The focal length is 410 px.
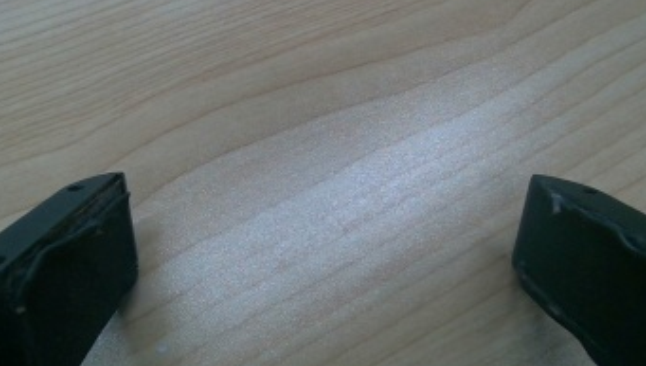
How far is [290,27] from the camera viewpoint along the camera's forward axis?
146 millimetres

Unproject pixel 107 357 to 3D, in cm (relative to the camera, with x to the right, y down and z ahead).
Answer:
(-5.8, 4.7, 10.4)

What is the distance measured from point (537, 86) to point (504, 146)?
27 mm

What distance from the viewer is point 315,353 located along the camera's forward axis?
0.11m

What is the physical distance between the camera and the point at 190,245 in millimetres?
116

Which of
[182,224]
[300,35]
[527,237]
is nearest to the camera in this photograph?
[527,237]

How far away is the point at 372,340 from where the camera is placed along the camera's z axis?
4.40 inches

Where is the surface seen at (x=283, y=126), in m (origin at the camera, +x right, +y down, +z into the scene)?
(-0.013, -0.018, 0.132)

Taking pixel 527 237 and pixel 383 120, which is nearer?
pixel 527 237

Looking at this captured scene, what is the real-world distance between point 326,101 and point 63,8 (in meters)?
0.10

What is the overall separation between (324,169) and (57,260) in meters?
0.08

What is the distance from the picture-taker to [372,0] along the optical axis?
0.499 feet

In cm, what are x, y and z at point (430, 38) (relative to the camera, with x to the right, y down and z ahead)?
(3.8, -5.0, 14.8)

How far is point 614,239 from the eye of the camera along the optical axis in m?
0.07

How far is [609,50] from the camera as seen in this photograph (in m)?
0.15

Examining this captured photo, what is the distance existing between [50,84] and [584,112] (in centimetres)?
17.8

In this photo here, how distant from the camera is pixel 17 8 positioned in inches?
5.54

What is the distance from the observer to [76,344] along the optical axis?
70 mm

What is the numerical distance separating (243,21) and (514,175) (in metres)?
0.10

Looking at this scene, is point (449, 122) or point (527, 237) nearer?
point (527, 237)

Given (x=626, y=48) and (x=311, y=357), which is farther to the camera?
(x=626, y=48)

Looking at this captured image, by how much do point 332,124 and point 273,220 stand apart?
3.7 centimetres

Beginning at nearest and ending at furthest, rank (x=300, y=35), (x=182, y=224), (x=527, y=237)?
1. (x=527, y=237)
2. (x=182, y=224)
3. (x=300, y=35)
